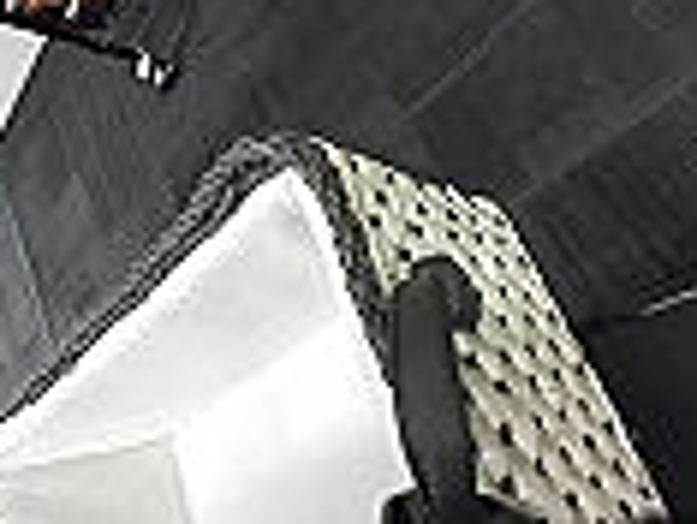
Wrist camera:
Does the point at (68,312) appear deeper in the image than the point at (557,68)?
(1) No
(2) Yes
2
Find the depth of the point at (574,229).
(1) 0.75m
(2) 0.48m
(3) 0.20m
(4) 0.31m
1
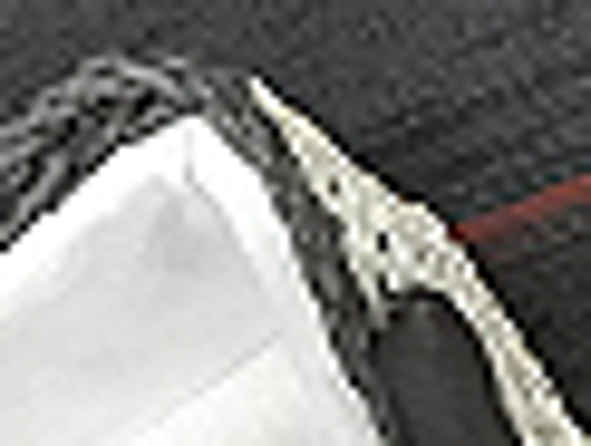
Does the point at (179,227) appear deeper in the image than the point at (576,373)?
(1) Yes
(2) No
2
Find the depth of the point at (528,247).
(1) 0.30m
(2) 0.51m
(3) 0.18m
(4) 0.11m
1
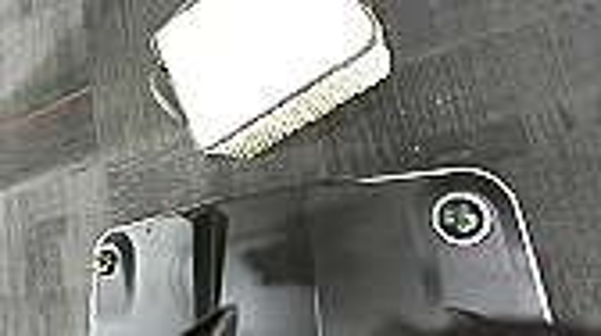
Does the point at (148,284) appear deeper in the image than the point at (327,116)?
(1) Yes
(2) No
2
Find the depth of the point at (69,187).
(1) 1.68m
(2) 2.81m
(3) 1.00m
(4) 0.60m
3
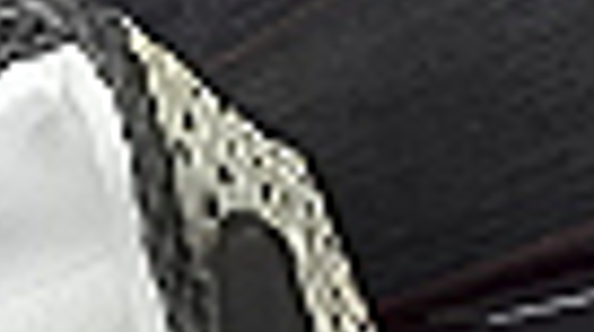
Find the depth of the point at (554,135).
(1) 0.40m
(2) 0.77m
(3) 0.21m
2
